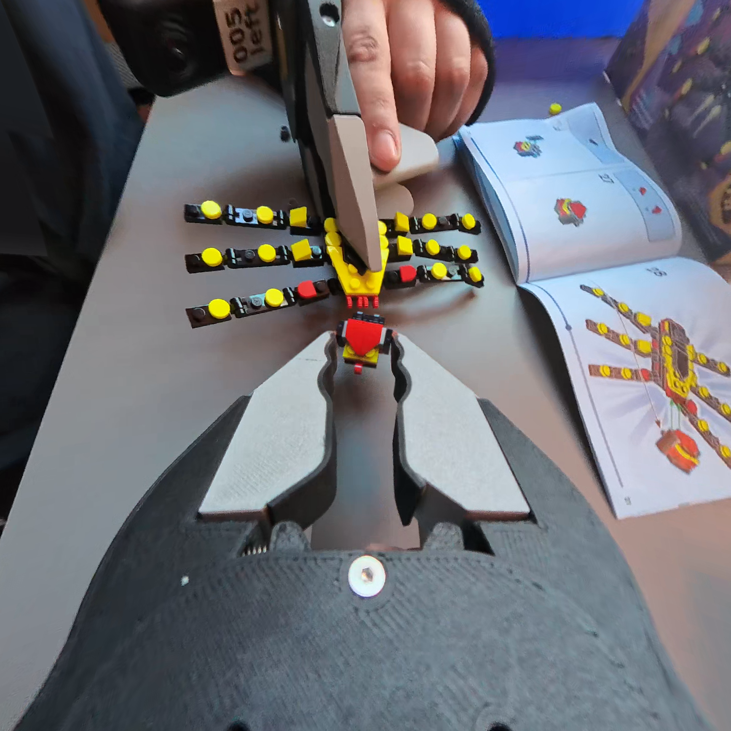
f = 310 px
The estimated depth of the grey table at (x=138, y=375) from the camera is 0.169 m.
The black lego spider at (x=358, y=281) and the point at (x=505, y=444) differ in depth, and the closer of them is the point at (x=505, y=444).
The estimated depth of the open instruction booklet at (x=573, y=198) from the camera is 0.190 m.
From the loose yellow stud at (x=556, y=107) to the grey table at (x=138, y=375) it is 0.349 m.
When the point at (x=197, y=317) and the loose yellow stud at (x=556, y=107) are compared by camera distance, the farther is the loose yellow stud at (x=556, y=107).
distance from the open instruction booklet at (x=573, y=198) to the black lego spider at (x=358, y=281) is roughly 0.153 m
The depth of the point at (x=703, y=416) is 0.152 m.
